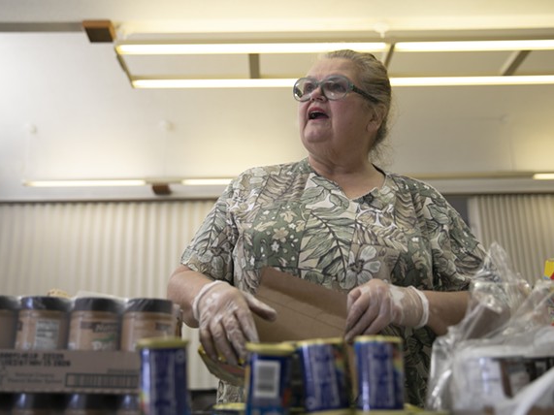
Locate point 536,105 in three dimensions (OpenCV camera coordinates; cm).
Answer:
(313, -124, 716)

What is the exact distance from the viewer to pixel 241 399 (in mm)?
1550

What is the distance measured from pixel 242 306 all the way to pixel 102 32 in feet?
11.0

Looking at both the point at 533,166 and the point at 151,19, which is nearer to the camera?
the point at 151,19

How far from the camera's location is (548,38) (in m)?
3.70

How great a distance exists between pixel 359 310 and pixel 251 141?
6.56 meters

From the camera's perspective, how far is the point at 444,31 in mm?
3940

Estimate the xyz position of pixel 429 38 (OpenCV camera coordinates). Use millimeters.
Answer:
(940, -1045, 3660)

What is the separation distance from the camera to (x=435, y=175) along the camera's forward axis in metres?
7.30

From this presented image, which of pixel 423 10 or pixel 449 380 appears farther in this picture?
pixel 423 10

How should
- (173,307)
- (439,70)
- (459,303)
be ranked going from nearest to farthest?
(173,307) < (459,303) < (439,70)

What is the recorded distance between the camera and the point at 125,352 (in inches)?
39.8

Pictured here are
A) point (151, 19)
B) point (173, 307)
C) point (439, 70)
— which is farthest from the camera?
point (439, 70)

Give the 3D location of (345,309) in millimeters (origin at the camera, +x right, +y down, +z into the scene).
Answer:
(155, 231, 1338)

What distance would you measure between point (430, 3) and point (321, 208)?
3001 millimetres

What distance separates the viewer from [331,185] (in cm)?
180

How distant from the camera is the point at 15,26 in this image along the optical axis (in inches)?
163

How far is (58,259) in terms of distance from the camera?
8.24 metres

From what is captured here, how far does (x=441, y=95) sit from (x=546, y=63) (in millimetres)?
1191

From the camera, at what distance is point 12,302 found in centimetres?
108

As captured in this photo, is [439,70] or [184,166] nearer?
[439,70]

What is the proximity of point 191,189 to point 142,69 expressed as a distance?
2.12 meters

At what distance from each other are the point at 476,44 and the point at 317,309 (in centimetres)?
283
